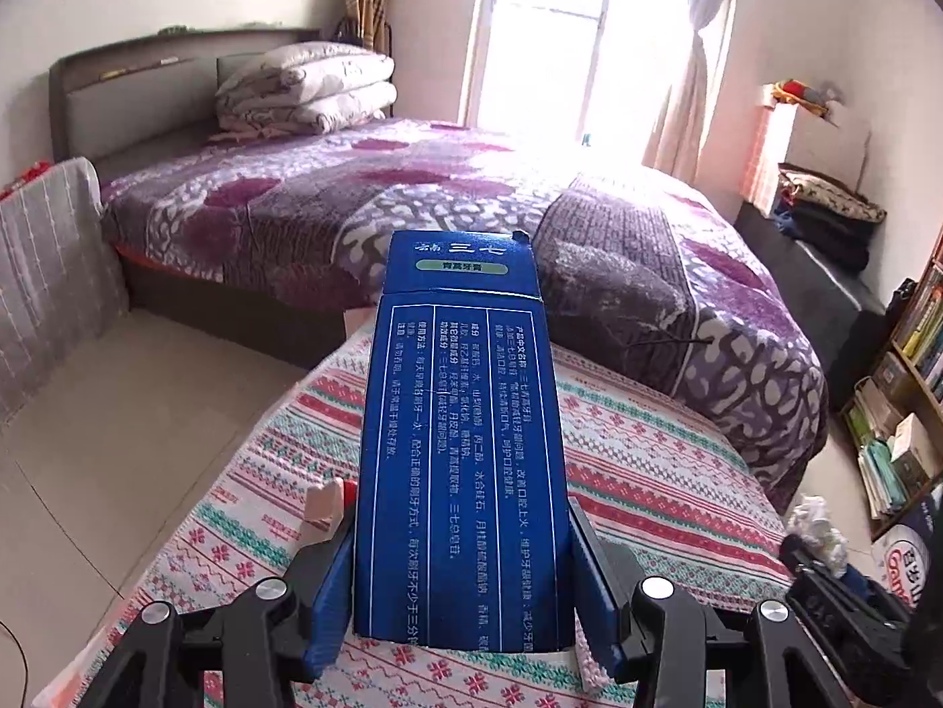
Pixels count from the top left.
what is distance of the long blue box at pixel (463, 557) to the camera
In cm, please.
10
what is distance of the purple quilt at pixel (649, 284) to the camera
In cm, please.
53
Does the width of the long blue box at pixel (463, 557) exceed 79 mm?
no
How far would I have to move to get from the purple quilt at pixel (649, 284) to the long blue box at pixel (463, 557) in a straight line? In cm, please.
55
